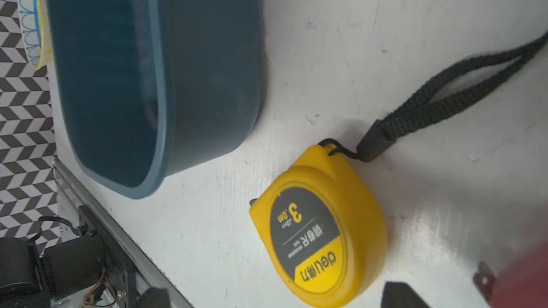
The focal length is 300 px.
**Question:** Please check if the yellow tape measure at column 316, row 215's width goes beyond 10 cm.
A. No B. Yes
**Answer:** A

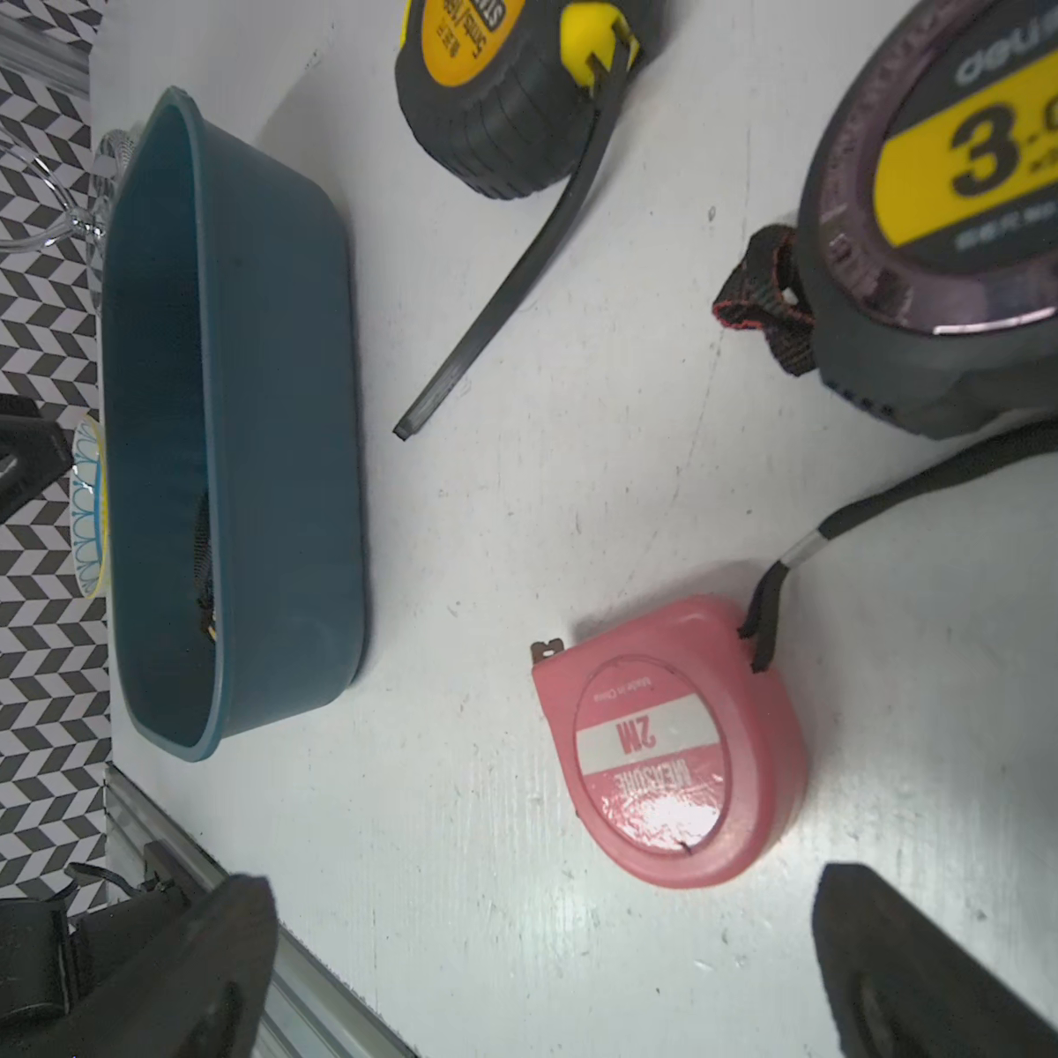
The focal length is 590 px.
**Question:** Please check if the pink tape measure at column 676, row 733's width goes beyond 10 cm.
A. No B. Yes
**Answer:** A

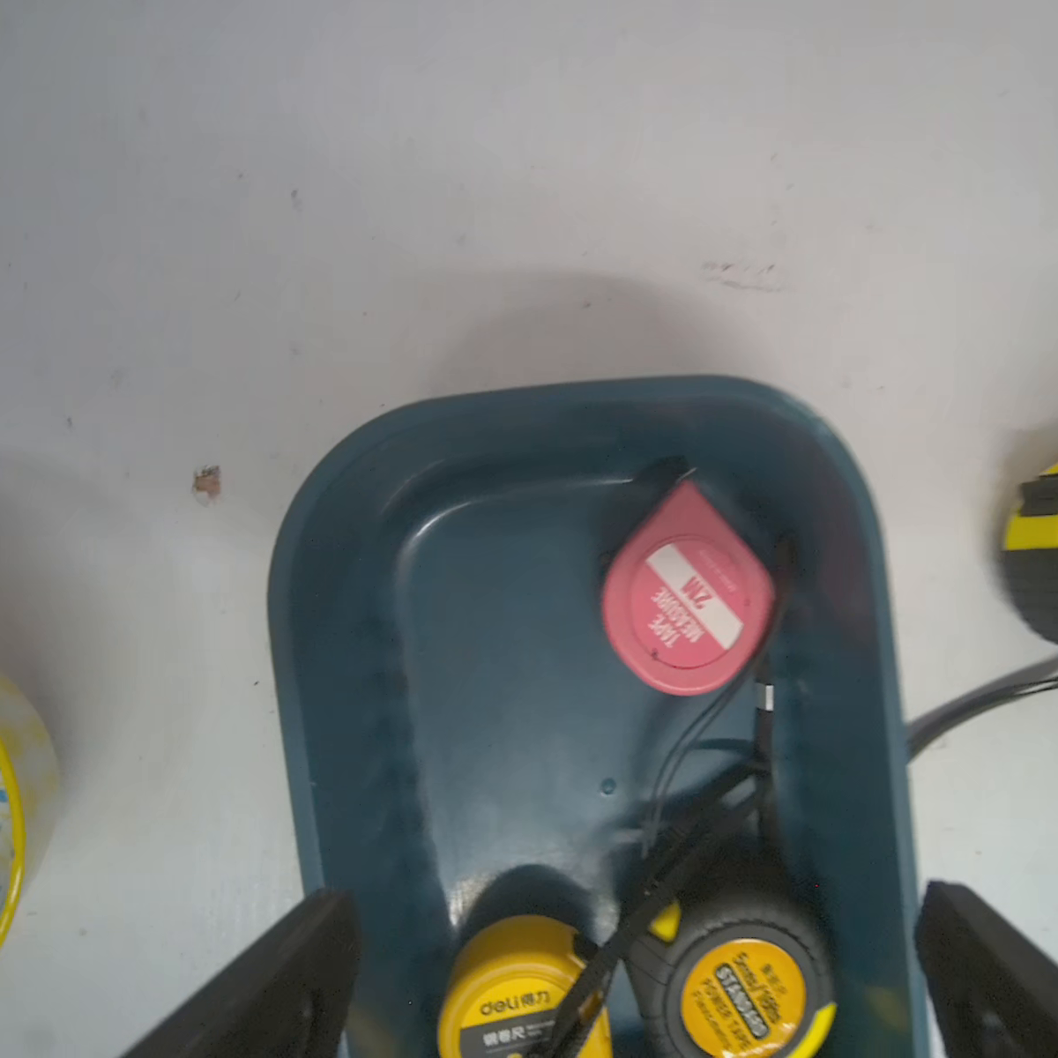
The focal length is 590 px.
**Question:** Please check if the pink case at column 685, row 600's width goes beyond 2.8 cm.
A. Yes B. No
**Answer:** A

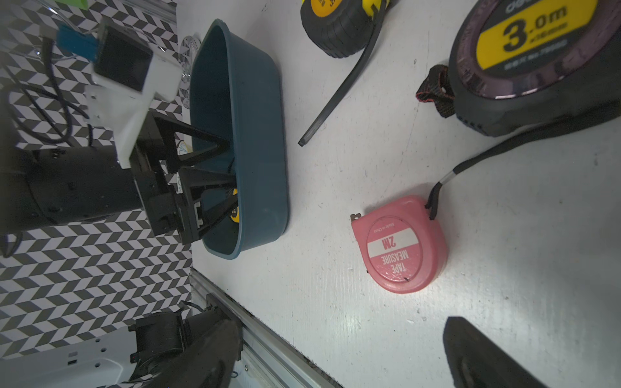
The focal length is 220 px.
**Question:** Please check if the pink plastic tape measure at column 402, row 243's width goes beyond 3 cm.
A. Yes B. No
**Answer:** A

